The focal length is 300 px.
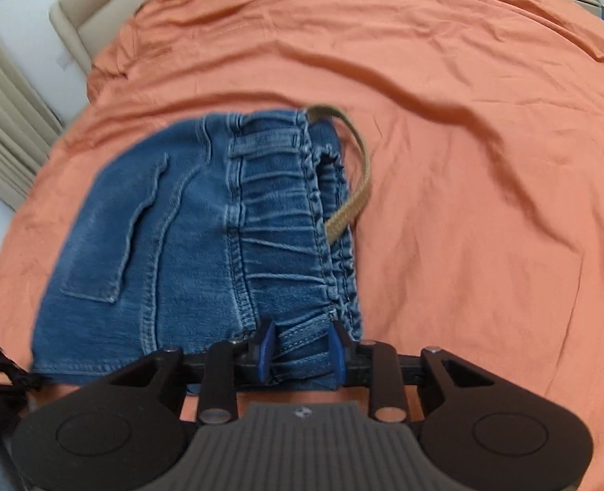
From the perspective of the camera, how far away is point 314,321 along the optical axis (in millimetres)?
139

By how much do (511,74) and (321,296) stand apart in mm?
299

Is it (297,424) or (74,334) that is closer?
(297,424)

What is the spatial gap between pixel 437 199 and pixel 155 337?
20.0 centimetres

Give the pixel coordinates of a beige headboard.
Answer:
(69,14)

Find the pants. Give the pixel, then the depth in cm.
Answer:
(180, 238), 18.5 cm

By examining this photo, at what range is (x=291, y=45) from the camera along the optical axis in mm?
356

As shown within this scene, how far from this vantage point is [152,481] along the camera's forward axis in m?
0.033

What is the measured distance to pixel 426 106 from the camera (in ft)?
0.710

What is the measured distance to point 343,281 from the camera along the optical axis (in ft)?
0.529

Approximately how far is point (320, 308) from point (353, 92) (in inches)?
9.01

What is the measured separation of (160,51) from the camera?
64.8 centimetres

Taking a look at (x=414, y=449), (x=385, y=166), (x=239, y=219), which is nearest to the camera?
(x=414, y=449)

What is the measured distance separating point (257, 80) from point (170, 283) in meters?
0.301

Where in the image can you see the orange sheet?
[486, 169]

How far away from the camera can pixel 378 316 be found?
15.5 cm

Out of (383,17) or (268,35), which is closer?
(383,17)

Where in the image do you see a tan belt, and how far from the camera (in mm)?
(353,208), 186 mm

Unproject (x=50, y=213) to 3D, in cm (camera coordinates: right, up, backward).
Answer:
(-48.8, 6.8, -42.2)

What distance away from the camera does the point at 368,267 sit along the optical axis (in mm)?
173

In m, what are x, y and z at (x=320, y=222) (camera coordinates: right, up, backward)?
(0.011, 0.013, -0.168)
